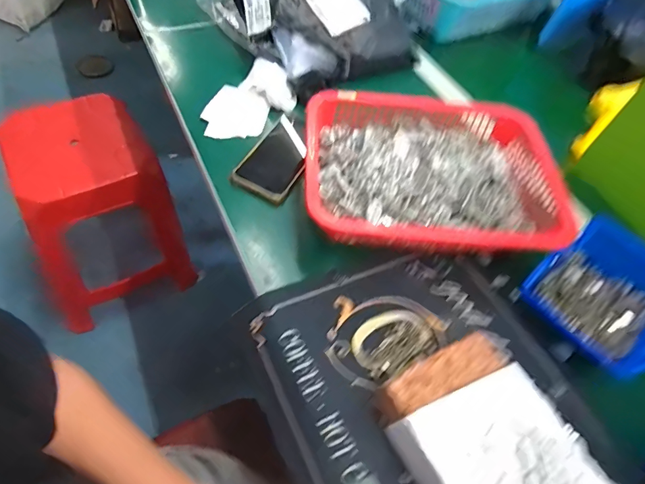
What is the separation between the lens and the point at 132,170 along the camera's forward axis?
0.852m

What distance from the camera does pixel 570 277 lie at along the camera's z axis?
1.671 ft

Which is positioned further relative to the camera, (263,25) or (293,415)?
(263,25)

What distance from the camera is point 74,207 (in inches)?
32.69

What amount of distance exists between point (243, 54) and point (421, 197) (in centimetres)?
50.9

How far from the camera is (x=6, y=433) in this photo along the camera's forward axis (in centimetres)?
22.5

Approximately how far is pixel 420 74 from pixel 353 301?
462 millimetres

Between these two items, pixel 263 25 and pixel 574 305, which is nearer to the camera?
pixel 574 305

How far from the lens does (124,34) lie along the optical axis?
1.915m

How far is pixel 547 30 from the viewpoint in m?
0.823

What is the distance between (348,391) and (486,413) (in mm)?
115

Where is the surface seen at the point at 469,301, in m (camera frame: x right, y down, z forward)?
(0.157, 0.065, 0.488)

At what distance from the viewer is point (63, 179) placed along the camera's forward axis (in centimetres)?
78.6

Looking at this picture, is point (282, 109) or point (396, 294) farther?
point (282, 109)

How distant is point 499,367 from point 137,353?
3.464ft

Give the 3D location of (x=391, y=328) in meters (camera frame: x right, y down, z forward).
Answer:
(0.069, 0.089, 0.451)

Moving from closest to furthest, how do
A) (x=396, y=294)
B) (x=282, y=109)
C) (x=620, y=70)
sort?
(x=396, y=294) → (x=282, y=109) → (x=620, y=70)

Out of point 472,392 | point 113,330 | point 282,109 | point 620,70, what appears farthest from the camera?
point 113,330

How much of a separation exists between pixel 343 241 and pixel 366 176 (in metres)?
0.079

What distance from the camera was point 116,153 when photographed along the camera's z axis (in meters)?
0.863

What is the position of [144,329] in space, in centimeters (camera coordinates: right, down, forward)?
(-51.9, 25.6, 117.4)

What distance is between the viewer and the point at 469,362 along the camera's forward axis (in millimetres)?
397

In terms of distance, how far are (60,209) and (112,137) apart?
19.1 centimetres
